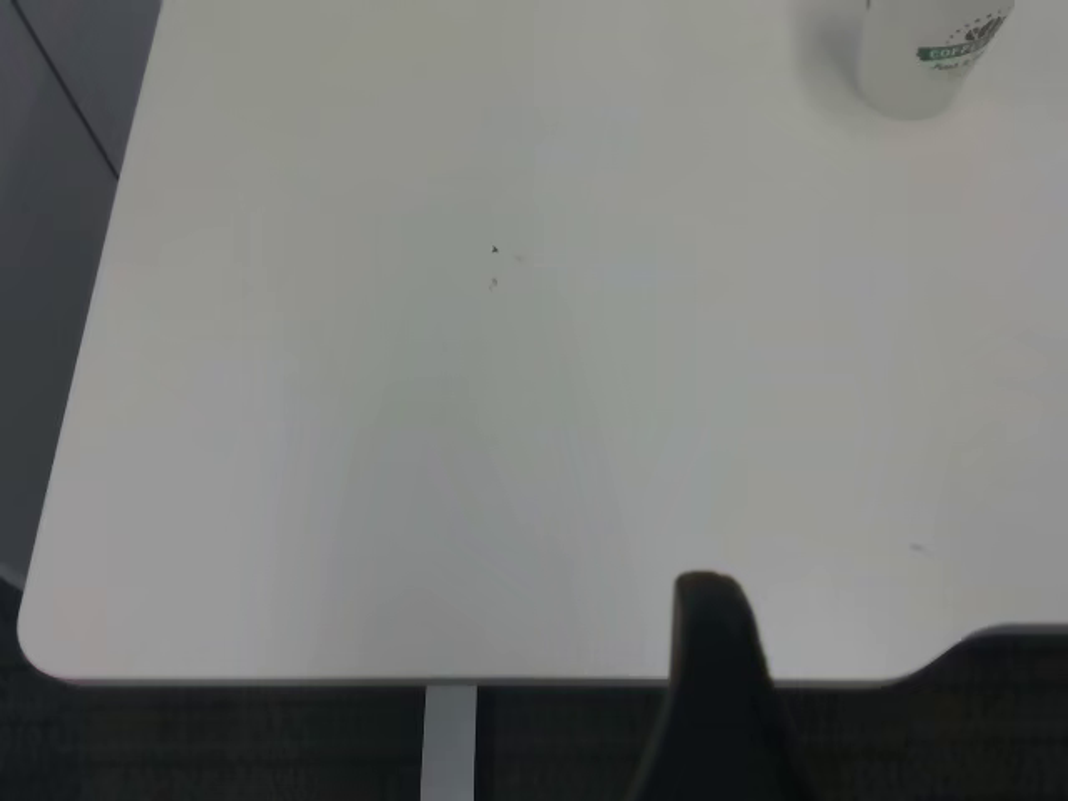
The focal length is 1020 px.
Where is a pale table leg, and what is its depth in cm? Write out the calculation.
Pixel: (451, 710)
Endpoints: (423, 742), (475, 744)
Size in the image = √((475 − 423)² + (744 − 742)²) = 52 px
True size ≈ 6.4 cm
Depth = focal length × true size ÷ size in the image = 1020 × 6.4 ÷ 52 = 125.5 cm
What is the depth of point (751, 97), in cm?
61.5
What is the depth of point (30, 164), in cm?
112.9
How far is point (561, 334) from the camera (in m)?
0.549
